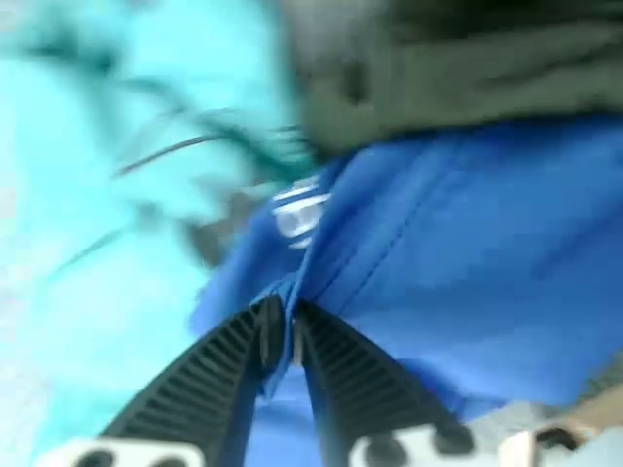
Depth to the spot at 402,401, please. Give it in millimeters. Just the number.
88
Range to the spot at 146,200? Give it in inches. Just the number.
7.1
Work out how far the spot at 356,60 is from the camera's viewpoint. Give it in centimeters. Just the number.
19.0
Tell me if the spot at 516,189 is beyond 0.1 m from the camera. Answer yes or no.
Yes
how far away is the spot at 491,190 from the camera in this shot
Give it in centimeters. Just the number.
15.5
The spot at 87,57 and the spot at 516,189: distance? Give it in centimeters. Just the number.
17.8
